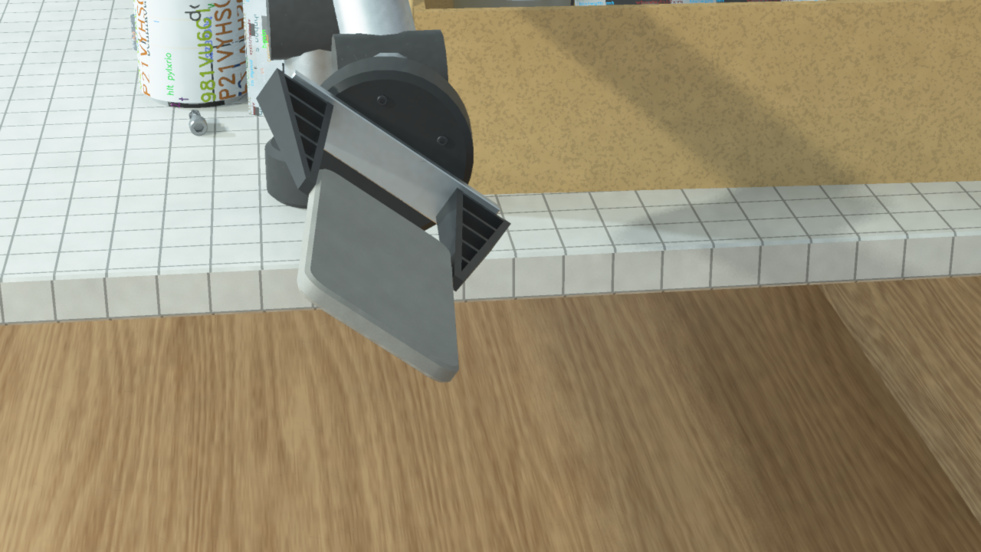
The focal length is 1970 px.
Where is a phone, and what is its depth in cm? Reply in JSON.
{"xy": [379, 276], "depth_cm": 75.6}
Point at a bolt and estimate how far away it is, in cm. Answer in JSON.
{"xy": [197, 123], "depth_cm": 135.6}
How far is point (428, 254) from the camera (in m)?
0.822
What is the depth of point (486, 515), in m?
2.135
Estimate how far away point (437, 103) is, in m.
0.917
